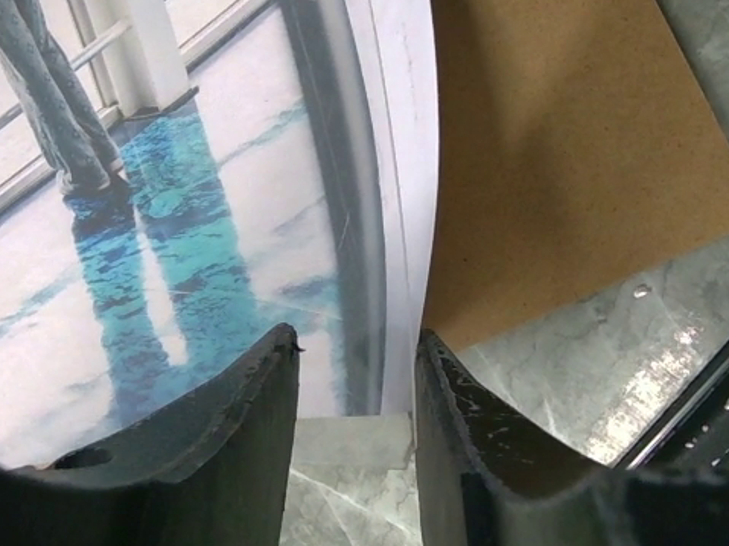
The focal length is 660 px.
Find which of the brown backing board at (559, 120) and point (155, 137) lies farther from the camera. That's point (155, 137).
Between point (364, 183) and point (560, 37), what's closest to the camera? Point (560, 37), I think.
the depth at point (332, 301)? It's 204 mm away.
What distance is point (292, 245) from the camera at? It's about 204 mm away.
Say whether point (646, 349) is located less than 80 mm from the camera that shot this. no
